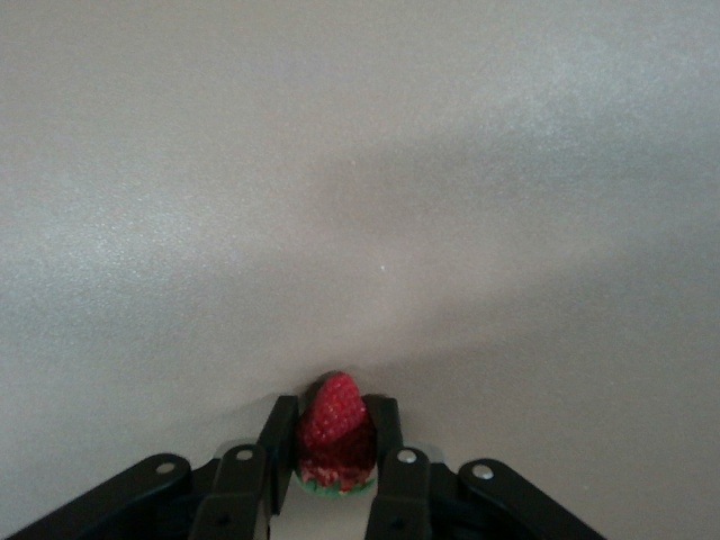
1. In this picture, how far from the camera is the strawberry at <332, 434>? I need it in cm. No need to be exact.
14 cm.
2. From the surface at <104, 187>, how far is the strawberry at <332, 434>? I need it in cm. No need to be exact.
11 cm.
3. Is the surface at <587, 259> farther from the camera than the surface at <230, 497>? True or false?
True.
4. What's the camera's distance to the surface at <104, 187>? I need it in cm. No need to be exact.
15 cm.
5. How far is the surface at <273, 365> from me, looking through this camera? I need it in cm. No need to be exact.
16 cm.
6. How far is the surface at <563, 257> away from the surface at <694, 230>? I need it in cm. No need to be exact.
5 cm.
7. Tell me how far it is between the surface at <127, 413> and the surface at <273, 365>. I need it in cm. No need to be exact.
6 cm.
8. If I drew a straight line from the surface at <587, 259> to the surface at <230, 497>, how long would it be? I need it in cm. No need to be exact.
13 cm.
